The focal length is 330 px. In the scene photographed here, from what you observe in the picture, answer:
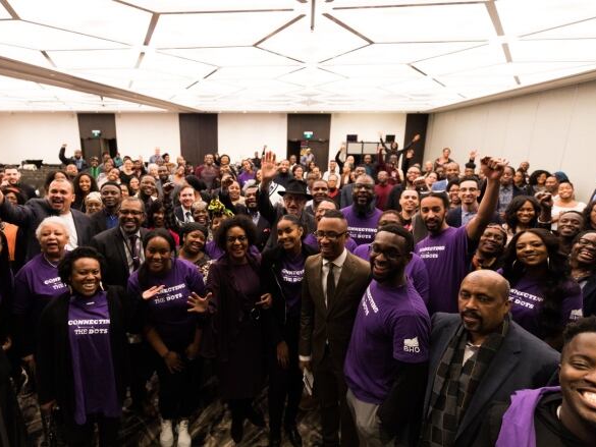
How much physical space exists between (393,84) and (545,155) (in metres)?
3.73

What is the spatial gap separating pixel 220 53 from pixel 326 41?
58.6 inches

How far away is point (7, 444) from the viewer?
1.74 m

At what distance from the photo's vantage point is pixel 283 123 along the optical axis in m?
15.2

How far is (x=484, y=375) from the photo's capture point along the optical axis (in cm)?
144

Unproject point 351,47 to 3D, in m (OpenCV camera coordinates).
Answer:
(0.67, -2.32, 4.48)

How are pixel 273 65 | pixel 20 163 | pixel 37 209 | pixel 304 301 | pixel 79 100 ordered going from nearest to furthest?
pixel 304 301
pixel 37 209
pixel 273 65
pixel 79 100
pixel 20 163

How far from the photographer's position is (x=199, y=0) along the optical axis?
2.84m

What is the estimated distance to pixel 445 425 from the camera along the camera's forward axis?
4.97ft

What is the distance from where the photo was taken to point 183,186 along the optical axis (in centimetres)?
394

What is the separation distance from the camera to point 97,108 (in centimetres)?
1282

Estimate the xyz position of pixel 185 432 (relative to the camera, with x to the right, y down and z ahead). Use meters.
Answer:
(-0.83, 1.52, 2.33)

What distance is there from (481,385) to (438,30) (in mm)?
3754

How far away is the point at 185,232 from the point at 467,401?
2.14m

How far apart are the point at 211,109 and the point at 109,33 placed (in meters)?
10.00

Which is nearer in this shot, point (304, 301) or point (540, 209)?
point (304, 301)

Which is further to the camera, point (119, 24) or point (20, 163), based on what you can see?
point (20, 163)

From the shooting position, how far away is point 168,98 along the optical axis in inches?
371

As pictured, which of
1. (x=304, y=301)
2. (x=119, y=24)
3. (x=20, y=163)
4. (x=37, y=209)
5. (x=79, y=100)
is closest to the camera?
(x=304, y=301)

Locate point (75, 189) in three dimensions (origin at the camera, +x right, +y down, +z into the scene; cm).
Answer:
(-276, -42, 380)

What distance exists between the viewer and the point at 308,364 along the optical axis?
7.33 feet

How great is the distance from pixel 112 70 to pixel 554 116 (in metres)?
9.02

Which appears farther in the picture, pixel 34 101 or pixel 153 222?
pixel 34 101
